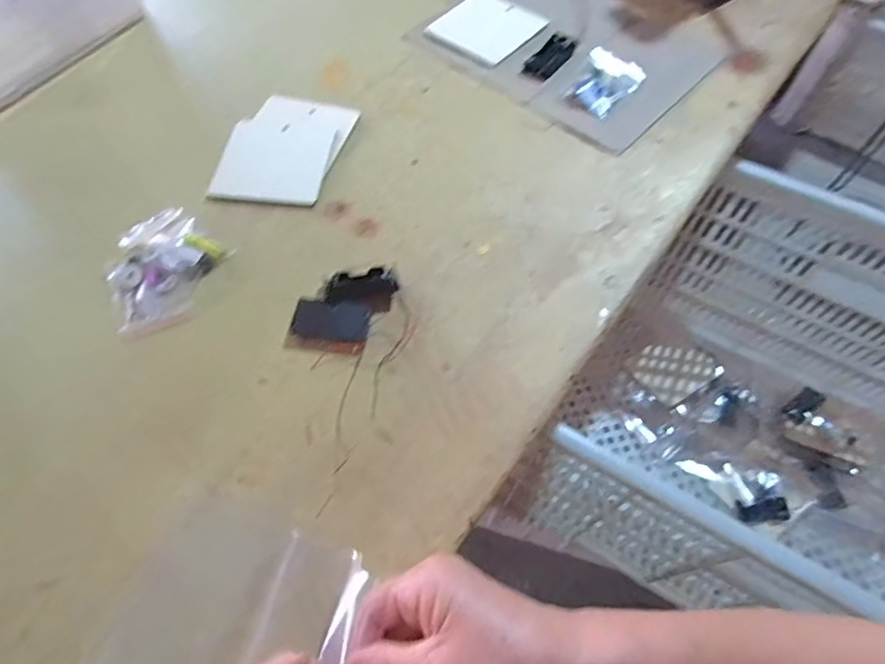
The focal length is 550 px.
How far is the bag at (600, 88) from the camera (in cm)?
53.9
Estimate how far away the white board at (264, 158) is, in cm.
51.0
